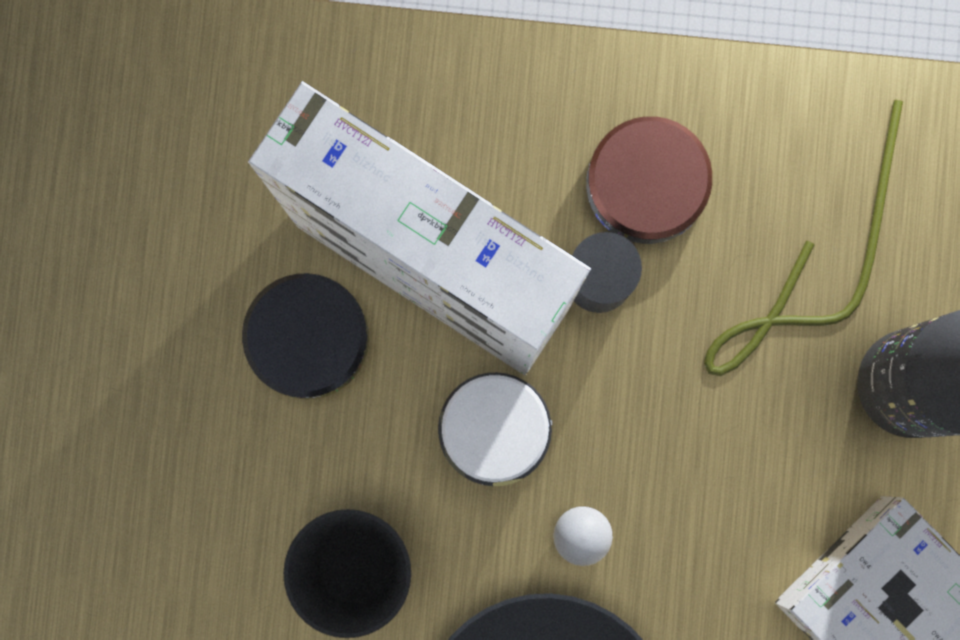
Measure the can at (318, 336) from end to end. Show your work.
Physical size: about 8.5 cm
Endpoints: (242, 336), (368, 336)
Apparent size = 368 - 242 = 126 px
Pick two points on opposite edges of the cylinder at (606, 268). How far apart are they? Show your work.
Physical size: about 5.4 cm
Endpoints: (606, 232), (608, 311)
Apparent size = sqrt((608 - 606)^2 + (311 - 232)^2) = 79 px
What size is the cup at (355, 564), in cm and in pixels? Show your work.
Physical size: about 8.1 cm
Endpoints: (302, 619), (392, 528)
Apparent size = sqrt((392 - 302)^2 + (619 - 528)^2) = 128 px
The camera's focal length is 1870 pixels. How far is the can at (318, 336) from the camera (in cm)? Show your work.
Distance = focal length * physical size / apparent size = 1870 * 8.5 / 126 = 126.2 cm
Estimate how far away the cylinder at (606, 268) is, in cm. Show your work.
Distance = focal length * physical size / apparent size = 1870 * 5.4 / 79 = 127.8 cm
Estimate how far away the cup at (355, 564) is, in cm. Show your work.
Distance = focal length * physical size / apparent size = 1870 * 8.1 / 128 = 118.3 cm
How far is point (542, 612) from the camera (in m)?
1.258
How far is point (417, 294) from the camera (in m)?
1.191
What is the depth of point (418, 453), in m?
1.291
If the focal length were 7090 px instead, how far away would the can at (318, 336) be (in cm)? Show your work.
Distance = focal length * physical size / apparent size = 7090 * 8.5 / 126 = 478.3 cm
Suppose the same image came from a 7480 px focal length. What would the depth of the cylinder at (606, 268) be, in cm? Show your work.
Distance = focal length * physical size / apparent size = 7480 * 5.4 / 79 = 511.3 cm
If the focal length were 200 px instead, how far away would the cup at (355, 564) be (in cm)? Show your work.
Distance = focal length * physical size / apparent size = 200 * 8.1 / 128 = 12.7 cm
